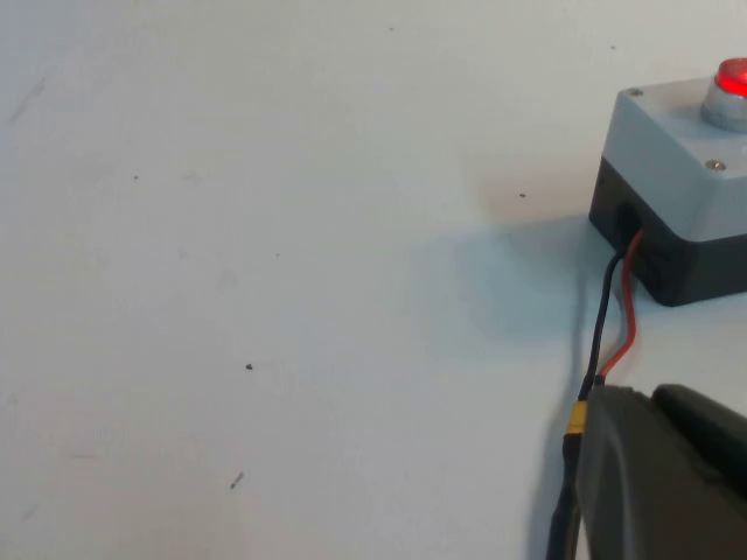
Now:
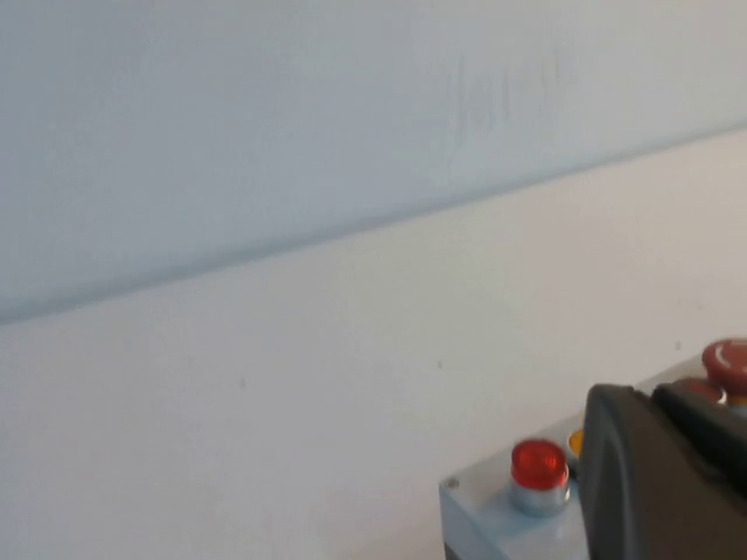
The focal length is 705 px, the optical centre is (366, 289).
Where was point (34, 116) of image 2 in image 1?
out of view
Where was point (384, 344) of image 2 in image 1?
[556, 18]
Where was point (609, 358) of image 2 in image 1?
out of view
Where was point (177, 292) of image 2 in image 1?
out of view
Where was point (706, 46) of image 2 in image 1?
out of view
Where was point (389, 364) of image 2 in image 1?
[558, 35]
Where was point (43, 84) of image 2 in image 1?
out of view
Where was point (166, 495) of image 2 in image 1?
[306, 103]
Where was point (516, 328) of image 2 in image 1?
[713, 26]
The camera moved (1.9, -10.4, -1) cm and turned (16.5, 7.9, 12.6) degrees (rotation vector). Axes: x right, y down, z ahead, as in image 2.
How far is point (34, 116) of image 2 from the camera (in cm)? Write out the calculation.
Match in image 1: out of view, so can't triangulate
Depth ~ 58.8 cm
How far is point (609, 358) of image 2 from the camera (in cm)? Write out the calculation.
Match in image 1: out of view, so can't triangulate
Depth ~ 52.4 cm
